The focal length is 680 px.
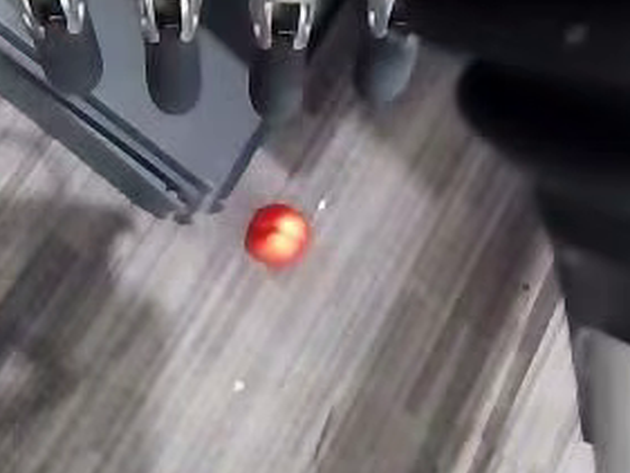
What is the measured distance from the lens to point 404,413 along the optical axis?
30.21 inches

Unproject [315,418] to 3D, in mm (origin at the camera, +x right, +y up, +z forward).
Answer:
(0, -191, 713)

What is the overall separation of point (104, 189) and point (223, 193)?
0.472 feet

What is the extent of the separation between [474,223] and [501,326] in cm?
12.9

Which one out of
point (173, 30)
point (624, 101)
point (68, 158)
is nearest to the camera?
point (624, 101)

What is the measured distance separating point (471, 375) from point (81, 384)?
0.451 m

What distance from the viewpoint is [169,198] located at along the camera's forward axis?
0.543m

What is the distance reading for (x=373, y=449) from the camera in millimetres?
745

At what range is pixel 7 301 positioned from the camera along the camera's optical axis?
1.866 feet

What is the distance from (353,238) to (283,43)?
581 mm

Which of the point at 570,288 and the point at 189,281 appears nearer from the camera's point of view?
the point at 570,288

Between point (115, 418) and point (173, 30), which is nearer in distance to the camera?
point (173, 30)

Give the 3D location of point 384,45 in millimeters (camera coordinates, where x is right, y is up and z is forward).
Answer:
(16, 45, 164)

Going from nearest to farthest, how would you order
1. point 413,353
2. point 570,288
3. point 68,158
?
1. point 570,288
2. point 68,158
3. point 413,353

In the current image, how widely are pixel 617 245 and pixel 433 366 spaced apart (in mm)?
732

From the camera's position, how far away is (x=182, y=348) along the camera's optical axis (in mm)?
645

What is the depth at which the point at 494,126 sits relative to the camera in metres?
0.080

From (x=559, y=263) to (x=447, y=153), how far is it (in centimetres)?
73.3

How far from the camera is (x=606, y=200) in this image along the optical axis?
7.4 cm

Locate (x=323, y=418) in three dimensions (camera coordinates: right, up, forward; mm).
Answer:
(10, -192, 717)

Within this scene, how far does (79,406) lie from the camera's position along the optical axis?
1.950ft

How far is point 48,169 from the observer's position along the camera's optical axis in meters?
0.591

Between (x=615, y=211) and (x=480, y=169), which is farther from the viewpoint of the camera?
(x=480, y=169)
